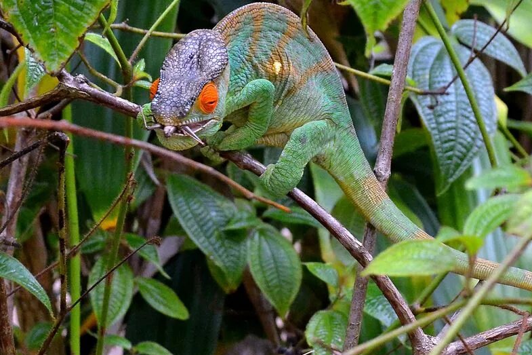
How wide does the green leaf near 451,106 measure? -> approximately 51 mm
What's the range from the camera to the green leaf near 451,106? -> approximately 615 mm
